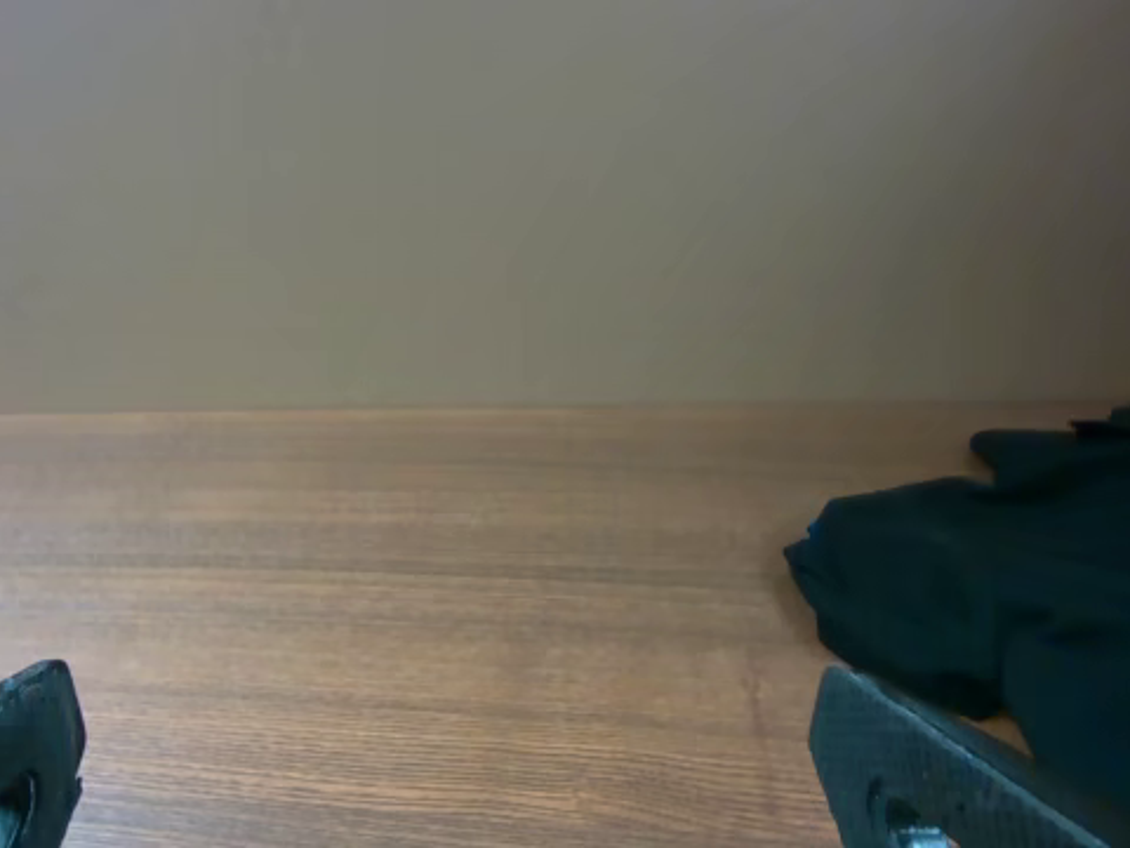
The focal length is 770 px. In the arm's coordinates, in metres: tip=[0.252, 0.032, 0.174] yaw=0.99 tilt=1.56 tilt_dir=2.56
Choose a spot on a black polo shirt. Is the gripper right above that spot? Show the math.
Black polo shirt: pixel (1037, 587)
Going straight down, the gripper lands: below the picture
Error right in the picture: about 0.255 m
Error up in the picture: about 0.217 m
Picture right, in the arm's axes = (cos(yaw), sin(yaw)) = (cos(0.99), sin(0.99)) = (0.549, 0.836)
Picture up, in the arm's axes = (-sin(yaw), cos(yaw)) = (-0.836, 0.549)
Move = error right * picture right + error up * picture up = 0.255 * (0.549, 0.836) + 0.217 * (-0.836, 0.549) = (-0.041, 0.332) m
Goal = tip + move = (0.252, 0.032) + (-0.041, 0.332) = (0.211, 0.364) m
Distance to move = sqrt((-0.041)^2 + 0.332^2) = 0.335 m
Lined up (within 0.02 m)? 0.335 >= 0.02, so no
